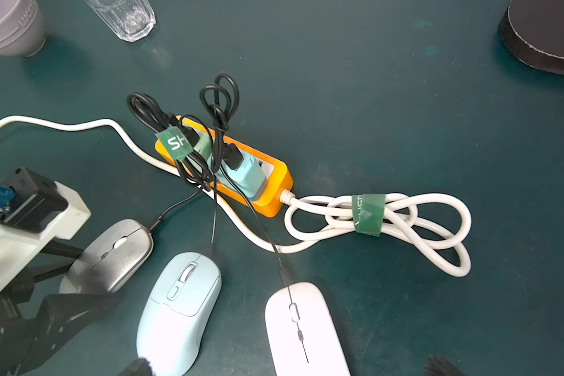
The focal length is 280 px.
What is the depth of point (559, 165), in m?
0.268
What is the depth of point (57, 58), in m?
0.469
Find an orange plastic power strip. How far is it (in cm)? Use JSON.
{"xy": [266, 204], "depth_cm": 27.7}
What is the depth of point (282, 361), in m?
0.236
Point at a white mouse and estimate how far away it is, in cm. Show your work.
Position in the image: (313, 374)
Edge pixels: (276, 370), (342, 350)
Size in pixels = √((342 - 276)² + (370 - 350)²) = 69 px
True size ≈ 5.8 cm
Depth = focal length · true size / size in pixels = 280 · 5.8 / 69 = 23.5 cm
